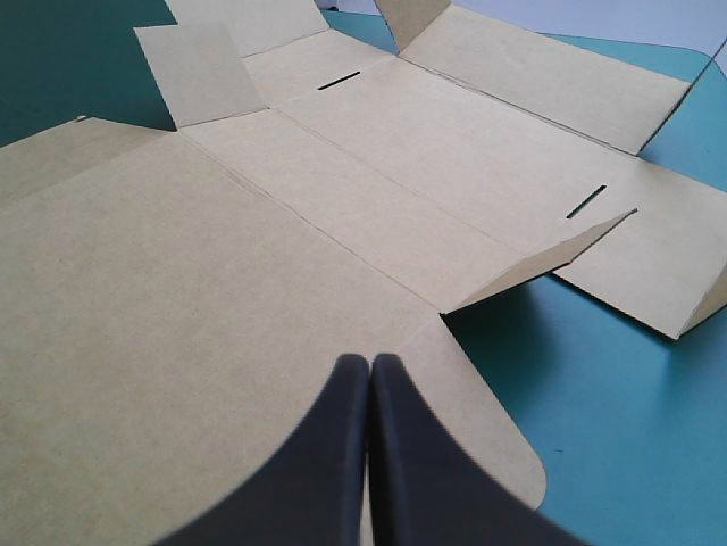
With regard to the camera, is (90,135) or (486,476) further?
(90,135)

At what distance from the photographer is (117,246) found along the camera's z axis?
0.369m

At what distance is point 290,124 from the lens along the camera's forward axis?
503 mm

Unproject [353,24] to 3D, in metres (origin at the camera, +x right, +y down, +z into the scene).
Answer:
(-0.010, -0.267, 0.678)

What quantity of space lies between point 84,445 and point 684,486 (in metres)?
0.288

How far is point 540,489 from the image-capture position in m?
0.266

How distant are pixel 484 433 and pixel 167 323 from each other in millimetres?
185

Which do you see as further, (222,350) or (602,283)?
(602,283)

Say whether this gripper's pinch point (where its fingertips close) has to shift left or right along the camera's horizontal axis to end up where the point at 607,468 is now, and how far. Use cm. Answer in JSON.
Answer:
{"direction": "right", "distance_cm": 11.9}

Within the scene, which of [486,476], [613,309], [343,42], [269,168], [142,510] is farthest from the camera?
[343,42]

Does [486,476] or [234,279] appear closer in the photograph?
[486,476]

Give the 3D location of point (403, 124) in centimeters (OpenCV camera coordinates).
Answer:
(3.9, -11.2, 51.5)

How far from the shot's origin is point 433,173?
1.506 feet

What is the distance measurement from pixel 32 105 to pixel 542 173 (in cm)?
43.9

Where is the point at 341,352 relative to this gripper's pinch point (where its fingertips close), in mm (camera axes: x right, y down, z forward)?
(-13, 28, 195)

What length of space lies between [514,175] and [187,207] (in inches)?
10.19

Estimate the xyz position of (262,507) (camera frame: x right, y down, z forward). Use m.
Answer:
(-0.012, 0.031, 0.066)

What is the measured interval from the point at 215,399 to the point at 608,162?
381 millimetres

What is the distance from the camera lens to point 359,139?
0.493 meters

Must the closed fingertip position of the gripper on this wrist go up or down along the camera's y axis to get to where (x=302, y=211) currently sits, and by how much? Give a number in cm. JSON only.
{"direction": "up", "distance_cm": 5.8}

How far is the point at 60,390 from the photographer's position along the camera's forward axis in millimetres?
287

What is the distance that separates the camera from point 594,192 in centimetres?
45.3

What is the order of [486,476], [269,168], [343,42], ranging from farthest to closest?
[343,42], [269,168], [486,476]

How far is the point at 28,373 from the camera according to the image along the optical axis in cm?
29.4

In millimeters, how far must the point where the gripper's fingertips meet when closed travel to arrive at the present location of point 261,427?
176

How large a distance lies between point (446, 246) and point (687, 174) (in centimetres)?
24.4

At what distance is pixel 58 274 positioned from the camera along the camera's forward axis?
0.347m
